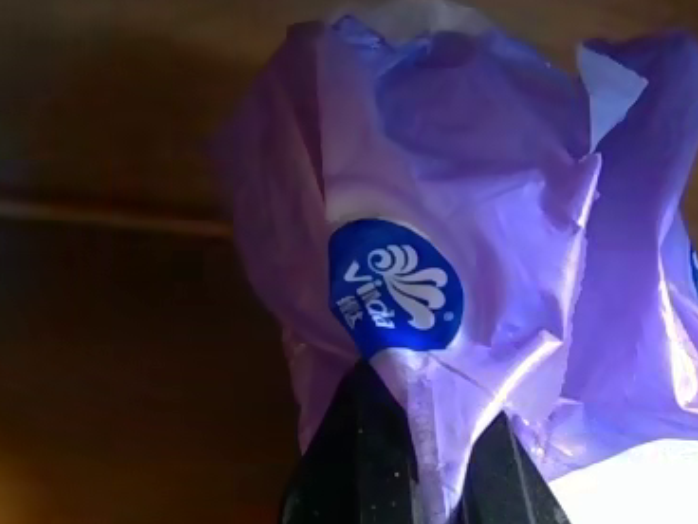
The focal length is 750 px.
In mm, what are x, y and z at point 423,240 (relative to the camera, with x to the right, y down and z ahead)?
(9, -3, 96)

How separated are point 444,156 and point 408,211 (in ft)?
0.04

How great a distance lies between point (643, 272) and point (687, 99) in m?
0.04

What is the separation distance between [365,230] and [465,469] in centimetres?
3.5

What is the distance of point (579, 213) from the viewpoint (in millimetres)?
109

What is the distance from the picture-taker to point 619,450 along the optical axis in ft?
0.33

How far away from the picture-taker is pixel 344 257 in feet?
0.32

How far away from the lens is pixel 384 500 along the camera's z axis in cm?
7.0

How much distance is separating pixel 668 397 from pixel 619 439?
0.02 meters

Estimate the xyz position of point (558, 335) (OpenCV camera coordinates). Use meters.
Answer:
(0.026, 0.009, 0.092)

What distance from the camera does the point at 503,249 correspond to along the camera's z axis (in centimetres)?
9.5

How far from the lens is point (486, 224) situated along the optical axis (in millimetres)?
98

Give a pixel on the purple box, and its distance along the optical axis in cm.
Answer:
(507, 291), 9.1 cm

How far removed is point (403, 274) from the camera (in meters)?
0.09

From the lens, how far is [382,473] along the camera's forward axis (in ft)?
0.24
